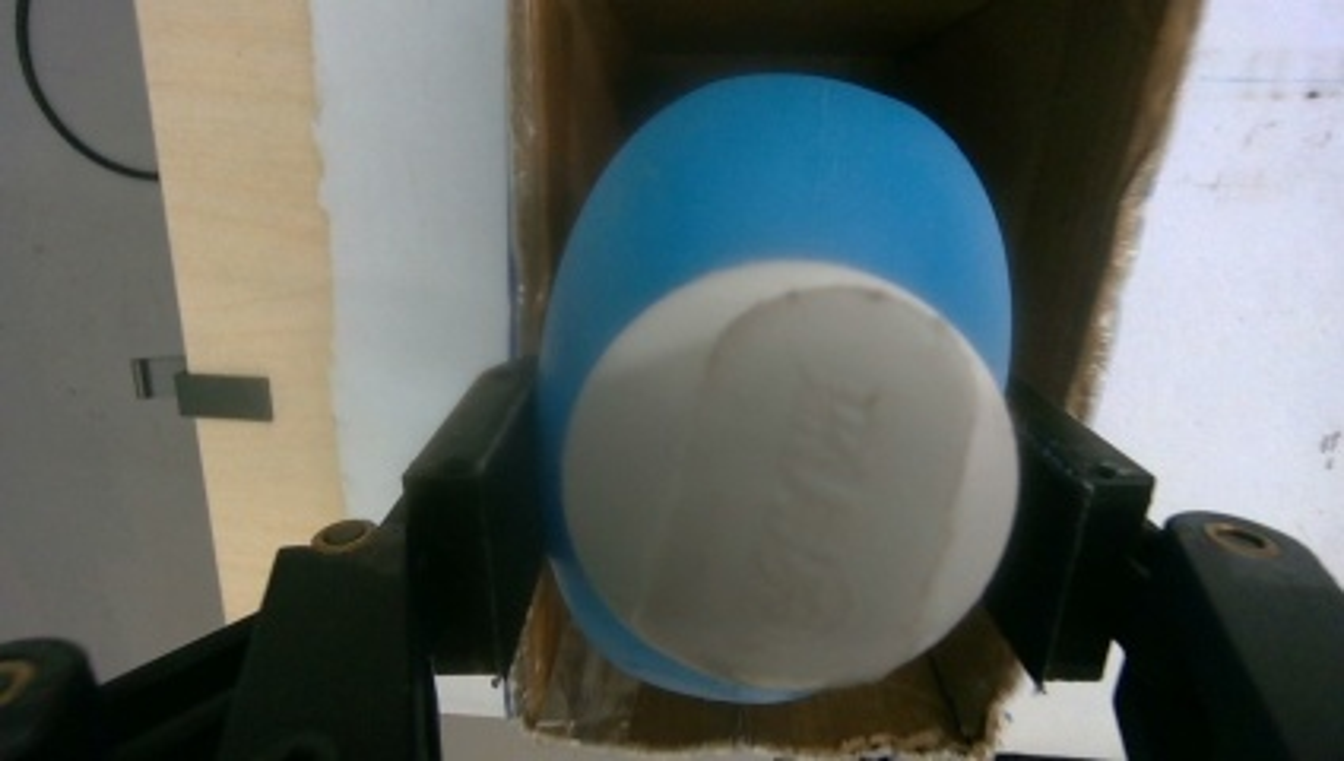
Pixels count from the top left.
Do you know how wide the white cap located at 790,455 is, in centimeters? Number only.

4

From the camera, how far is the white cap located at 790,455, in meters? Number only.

0.07

